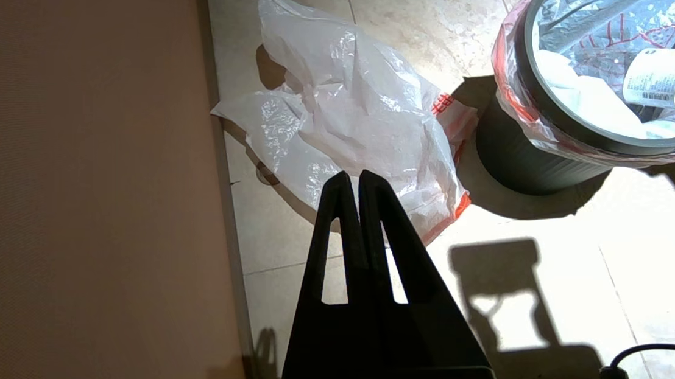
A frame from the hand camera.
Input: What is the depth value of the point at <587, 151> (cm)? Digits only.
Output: 47.9
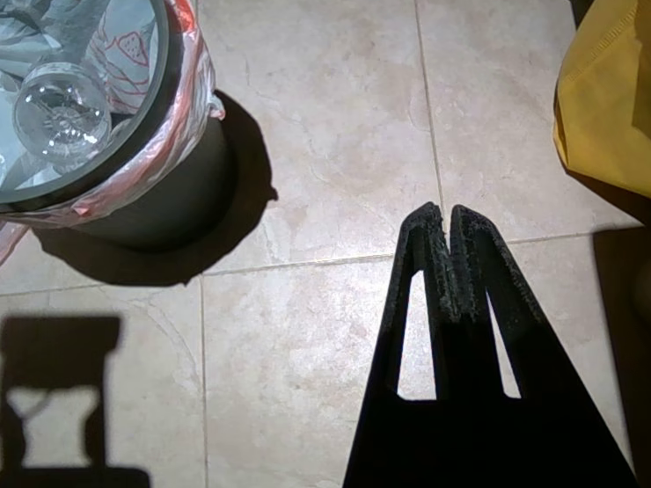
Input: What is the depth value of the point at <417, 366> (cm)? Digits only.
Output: 64.9
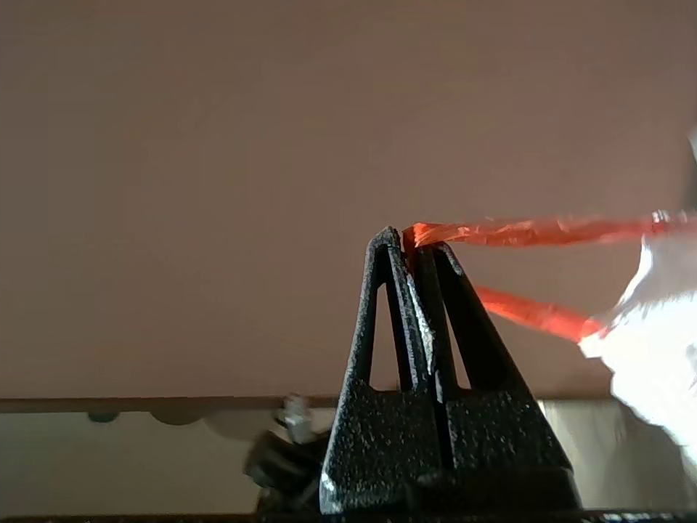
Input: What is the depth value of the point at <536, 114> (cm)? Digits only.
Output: 71.9
